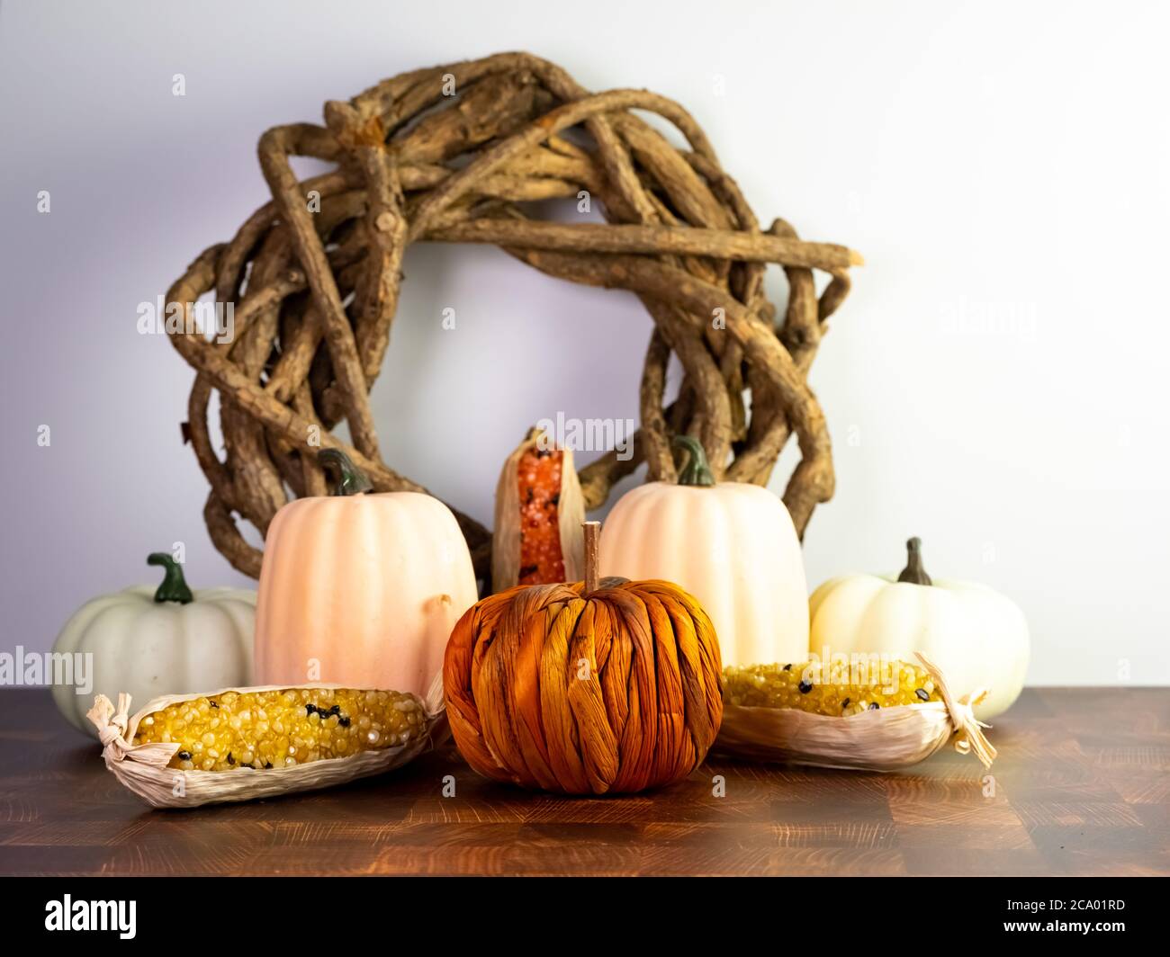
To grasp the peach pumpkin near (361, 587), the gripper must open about 4.1 inches.
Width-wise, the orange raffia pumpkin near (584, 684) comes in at 4.7 inches.
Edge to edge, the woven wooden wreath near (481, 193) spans 14.7 inches.
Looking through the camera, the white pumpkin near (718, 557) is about 38.3 inches away.
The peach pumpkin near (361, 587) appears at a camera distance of 37.8 inches.
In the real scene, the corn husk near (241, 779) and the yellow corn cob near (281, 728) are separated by 1.1 inches, point to point.
